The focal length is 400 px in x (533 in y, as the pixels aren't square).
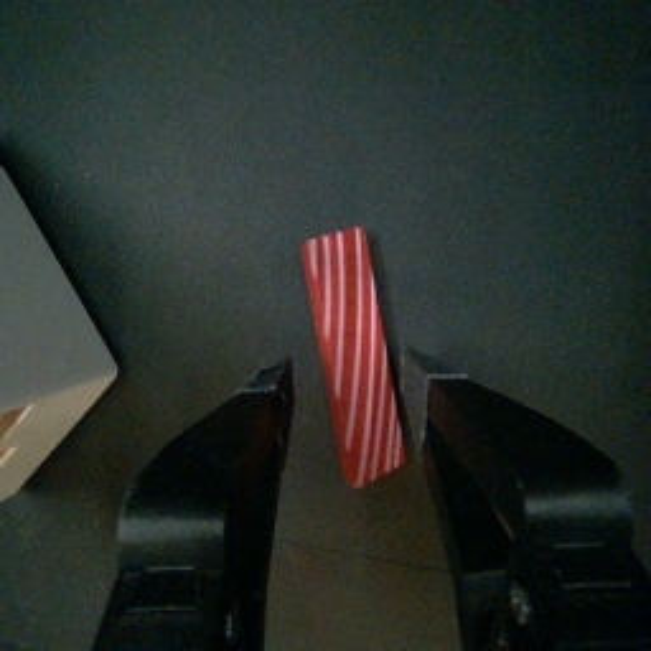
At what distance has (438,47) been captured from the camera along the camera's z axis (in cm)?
15.8

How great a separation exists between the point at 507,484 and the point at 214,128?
15.4 centimetres

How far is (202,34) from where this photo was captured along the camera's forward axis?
6.78 inches

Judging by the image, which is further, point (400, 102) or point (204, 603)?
point (400, 102)

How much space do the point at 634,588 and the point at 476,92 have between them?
0.135m

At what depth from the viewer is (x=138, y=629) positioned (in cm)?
6.6

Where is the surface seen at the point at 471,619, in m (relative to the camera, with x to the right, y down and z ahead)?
(0.036, 0.055, 0.099)

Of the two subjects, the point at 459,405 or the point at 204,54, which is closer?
the point at 459,405

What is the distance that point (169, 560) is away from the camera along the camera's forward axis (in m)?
0.071

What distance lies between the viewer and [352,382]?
0.495 feet

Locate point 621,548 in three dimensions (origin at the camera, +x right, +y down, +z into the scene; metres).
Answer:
(0.053, 0.030, 0.071)

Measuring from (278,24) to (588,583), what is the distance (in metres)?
0.175

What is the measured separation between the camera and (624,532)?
0.234 ft

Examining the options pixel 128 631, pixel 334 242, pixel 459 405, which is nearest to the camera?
pixel 128 631

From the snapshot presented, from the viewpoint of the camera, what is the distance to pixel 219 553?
0.231 ft

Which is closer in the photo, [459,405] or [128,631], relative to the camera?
[128,631]

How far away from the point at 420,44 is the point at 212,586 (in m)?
0.159

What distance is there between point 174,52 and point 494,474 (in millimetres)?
178

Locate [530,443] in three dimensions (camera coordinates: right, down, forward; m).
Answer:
(0.041, 0.018, 0.081)

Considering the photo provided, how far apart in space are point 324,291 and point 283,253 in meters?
0.028

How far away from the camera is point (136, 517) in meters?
0.071

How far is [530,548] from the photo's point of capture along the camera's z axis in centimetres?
7.1

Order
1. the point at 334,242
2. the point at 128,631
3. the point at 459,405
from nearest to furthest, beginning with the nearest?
the point at 128,631 → the point at 459,405 → the point at 334,242
